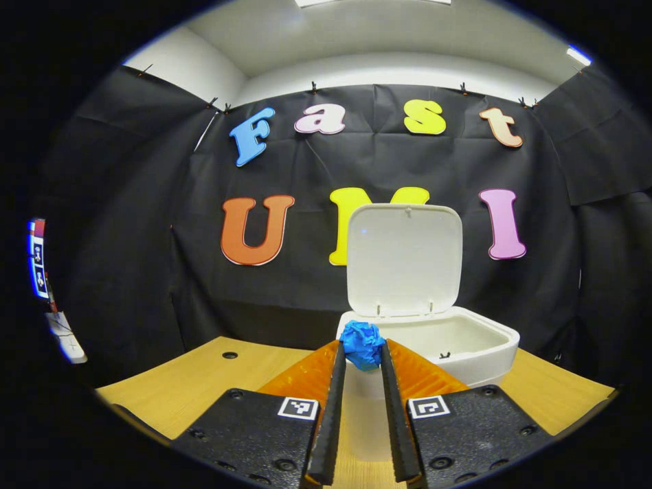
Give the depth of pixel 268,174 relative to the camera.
30.3 in

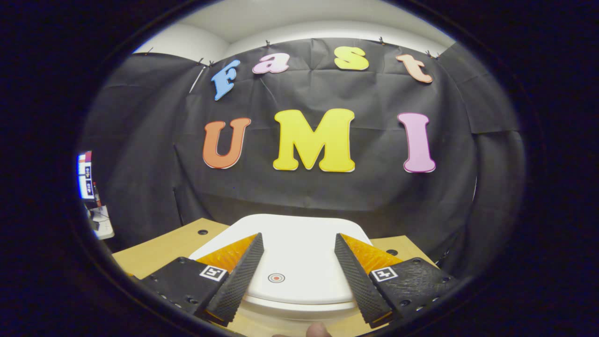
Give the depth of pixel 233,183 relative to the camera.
27.0 in

